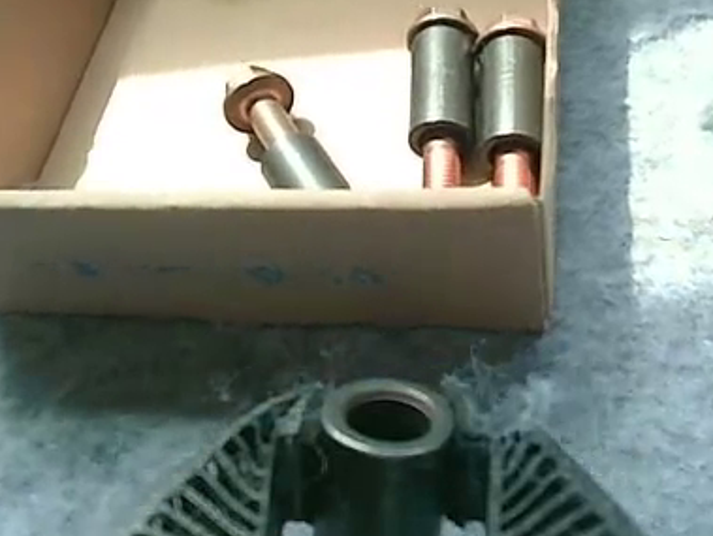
Depth of the black sleeve at [377, 520] from the viewer?
1: 23.2 cm 2: 2.7 cm 3: 11.3 cm 4: 5.5 cm
3
I want the one farther from the camera, pixel [23, 296] or pixel [542, 405].
1: pixel [23, 296] 2: pixel [542, 405]
1
What's the camera's distance to pixel [352, 427]?
1: 12.0 cm 2: 5.7 cm 3: 1.3 cm 4: 2.7 cm
1
Find how much deeper pixel [164, 149] is than pixel [224, 281] in this image.
1: 10.8 cm 2: 5.6 cm 3: 2.9 cm 4: 1.5 cm
2
Give the depth of the cardboard box at [243, 258] relative to the camera.
1: 8.7 cm 2: 4.0 cm 3: 18.9 cm
3
